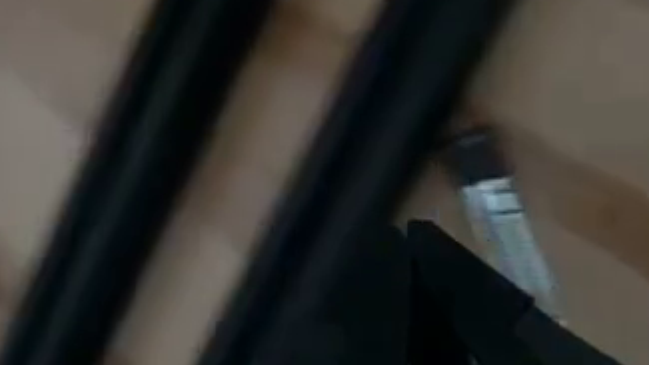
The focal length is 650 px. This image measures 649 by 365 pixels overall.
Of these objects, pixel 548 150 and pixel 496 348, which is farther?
pixel 548 150

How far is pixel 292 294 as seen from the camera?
13.8cm

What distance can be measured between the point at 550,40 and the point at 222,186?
0.09 m

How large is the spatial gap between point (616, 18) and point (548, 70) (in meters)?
0.02

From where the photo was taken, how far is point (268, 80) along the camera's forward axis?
16.2 cm

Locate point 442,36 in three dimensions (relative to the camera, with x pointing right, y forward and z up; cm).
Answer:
(2.3, 12.3, 2.8)

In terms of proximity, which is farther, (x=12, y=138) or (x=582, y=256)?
(x=12, y=138)

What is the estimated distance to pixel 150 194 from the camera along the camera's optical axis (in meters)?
0.16

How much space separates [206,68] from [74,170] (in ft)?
0.21

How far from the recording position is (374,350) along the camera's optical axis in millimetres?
65

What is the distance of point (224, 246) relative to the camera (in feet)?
0.55

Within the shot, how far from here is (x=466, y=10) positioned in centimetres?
12.2

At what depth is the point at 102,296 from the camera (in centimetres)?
17.2

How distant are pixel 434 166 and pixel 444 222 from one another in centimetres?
1.2

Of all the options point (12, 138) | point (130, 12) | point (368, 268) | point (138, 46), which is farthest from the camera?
point (12, 138)

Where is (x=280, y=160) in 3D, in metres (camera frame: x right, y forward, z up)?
(-0.011, 0.161, 0.006)

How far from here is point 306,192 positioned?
0.14 metres
